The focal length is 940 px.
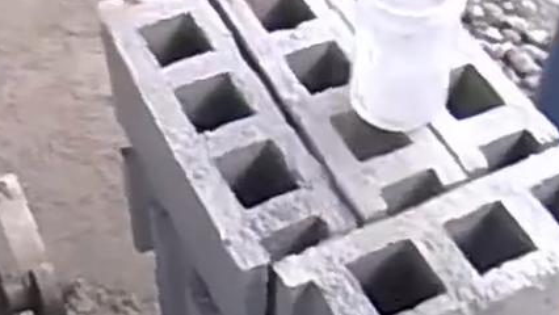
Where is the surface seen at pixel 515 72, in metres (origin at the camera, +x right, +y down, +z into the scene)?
(0.635, -0.228, 2.505)

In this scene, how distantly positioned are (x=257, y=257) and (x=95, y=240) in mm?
1320

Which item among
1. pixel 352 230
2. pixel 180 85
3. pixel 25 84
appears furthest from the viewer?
pixel 25 84

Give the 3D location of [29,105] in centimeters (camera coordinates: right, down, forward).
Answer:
(-62.7, -13.0, 238.2)

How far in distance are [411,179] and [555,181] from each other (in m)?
0.158

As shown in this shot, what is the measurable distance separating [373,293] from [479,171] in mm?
202

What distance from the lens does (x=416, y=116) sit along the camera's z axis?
0.994 m

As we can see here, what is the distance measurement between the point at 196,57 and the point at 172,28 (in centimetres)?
5.4

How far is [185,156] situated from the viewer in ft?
3.183

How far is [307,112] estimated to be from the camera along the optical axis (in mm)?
1014

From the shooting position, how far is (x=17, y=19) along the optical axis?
8.194 feet

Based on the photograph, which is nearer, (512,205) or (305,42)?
(512,205)

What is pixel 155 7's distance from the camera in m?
1.111

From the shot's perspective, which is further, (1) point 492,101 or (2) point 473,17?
(2) point 473,17

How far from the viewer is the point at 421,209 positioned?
0.957 m

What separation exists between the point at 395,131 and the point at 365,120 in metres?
0.035

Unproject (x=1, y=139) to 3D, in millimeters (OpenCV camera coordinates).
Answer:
(-639, -41, 2188)

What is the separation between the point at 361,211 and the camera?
0.931 metres

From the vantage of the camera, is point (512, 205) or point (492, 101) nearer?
point (512, 205)

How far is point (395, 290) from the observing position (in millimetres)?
874

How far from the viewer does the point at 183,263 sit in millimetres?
1122

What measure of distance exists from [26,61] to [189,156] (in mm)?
1574

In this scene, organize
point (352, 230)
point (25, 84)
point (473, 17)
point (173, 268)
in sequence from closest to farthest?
point (352, 230) → point (173, 268) → point (25, 84) → point (473, 17)
